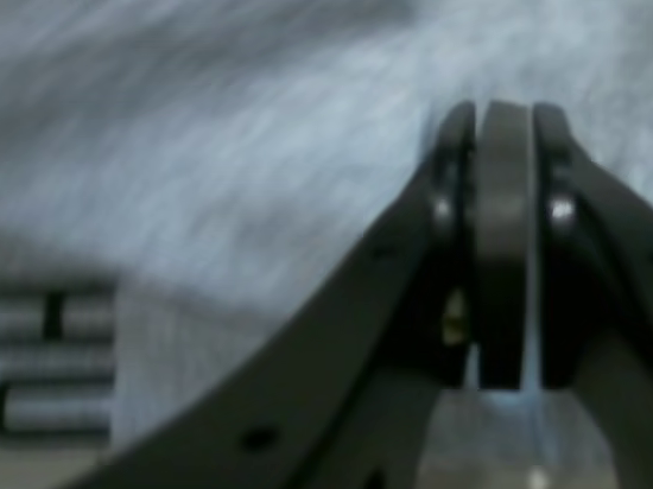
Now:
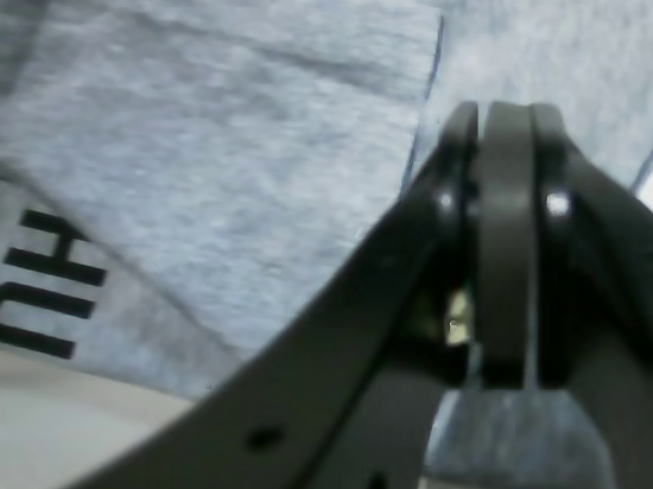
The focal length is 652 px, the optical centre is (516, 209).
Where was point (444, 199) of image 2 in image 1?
on the gripper
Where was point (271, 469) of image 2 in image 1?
on the gripper
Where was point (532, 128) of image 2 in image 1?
on the gripper
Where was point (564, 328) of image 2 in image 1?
on the gripper
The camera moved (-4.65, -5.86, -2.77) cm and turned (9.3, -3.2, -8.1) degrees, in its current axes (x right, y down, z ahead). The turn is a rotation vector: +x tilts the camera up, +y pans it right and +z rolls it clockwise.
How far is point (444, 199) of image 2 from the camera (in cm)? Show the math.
Match in image 1: it moves with the camera, so can't triangulate
Estimated depth ≈ 9.3 cm
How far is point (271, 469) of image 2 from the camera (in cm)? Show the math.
Match in image 1: it moves with the camera, so can't triangulate
Estimated depth ≈ 5.4 cm
